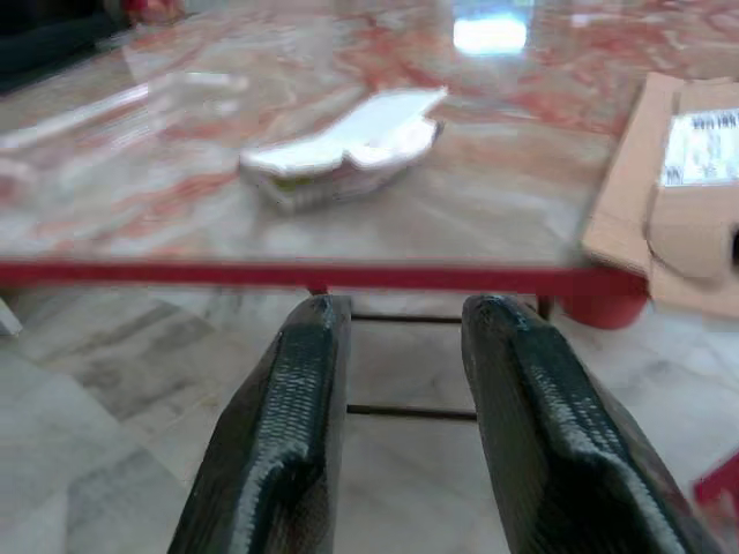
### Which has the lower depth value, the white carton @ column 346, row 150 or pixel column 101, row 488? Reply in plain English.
For the white carton @ column 346, row 150 versus pixel column 101, row 488, closer to the camera is the white carton @ column 346, row 150.

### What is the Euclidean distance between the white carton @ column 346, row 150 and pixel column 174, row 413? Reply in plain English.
The segment joining the white carton @ column 346, row 150 and pixel column 174, row 413 has a length of 96.0 centimetres.

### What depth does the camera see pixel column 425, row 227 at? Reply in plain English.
Pixel column 425, row 227 sits 23.2 centimetres from the camera.

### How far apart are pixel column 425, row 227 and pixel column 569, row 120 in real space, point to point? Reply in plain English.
distance from pixel column 425, row 227 to pixel column 569, row 120 is roughly 16.2 centimetres

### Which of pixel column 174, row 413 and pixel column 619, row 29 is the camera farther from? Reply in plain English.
Between pixel column 174, row 413 and pixel column 619, row 29, the greater distance from the camera belongs to pixel column 174, row 413.

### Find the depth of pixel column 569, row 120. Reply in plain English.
The distance from the camera to pixel column 569, row 120 is 31.9 centimetres.

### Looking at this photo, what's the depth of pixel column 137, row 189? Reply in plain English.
From the lens, pixel column 137, row 189 is about 29.2 centimetres away.

